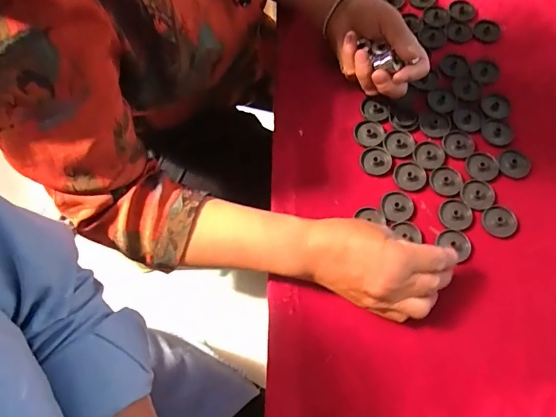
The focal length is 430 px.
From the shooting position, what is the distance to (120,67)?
38.3 cm

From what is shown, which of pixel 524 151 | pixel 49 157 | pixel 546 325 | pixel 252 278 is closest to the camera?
pixel 49 157

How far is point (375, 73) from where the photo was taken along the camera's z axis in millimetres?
412

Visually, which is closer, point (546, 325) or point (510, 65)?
point (546, 325)

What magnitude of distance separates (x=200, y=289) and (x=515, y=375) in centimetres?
90.1

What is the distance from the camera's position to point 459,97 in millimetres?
485

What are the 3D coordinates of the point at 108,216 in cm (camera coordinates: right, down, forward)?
(-14.7, 0.7, 37.1)

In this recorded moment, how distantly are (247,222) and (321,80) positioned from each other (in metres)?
0.20

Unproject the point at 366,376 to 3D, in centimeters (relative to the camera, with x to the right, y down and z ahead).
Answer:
(8.0, 15.2, 38.5)

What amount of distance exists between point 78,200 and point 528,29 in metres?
0.55

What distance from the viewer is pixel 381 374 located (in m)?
0.38

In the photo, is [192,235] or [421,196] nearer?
[192,235]

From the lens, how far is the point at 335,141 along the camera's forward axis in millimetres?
465

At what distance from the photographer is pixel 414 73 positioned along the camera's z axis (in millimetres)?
414

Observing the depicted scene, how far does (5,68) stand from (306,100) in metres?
0.29

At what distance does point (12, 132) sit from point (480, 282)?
0.43m

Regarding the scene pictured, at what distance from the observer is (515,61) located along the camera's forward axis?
1.649 feet

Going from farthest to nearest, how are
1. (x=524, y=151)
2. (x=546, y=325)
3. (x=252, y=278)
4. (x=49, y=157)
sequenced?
(x=252, y=278)
(x=524, y=151)
(x=546, y=325)
(x=49, y=157)

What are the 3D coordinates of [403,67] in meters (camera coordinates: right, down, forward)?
(0.119, -0.134, 0.407)

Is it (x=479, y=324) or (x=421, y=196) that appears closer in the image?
(x=479, y=324)

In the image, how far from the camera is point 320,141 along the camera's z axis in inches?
18.22

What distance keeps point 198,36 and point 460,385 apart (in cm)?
41.3

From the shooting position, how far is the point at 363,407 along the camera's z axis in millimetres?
379
